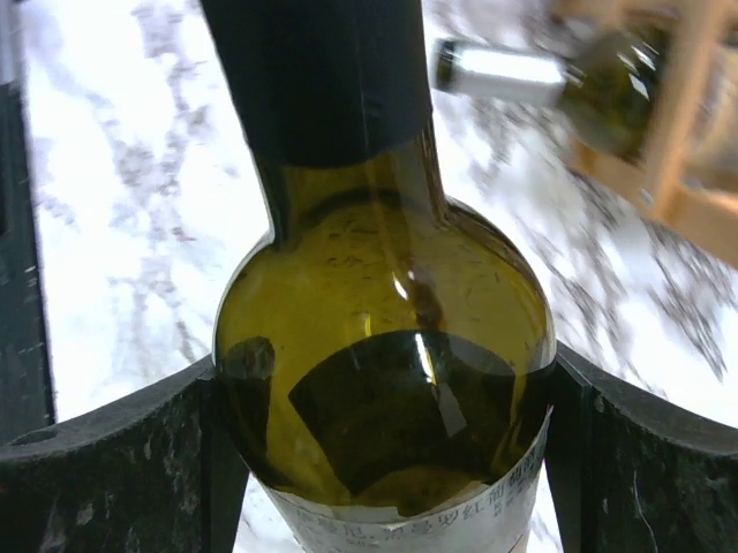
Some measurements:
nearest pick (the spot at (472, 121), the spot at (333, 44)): spot at (333, 44)
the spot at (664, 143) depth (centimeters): 23
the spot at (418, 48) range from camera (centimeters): 7
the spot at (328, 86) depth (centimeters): 7
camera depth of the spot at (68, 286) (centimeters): 29
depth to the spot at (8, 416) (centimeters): 27
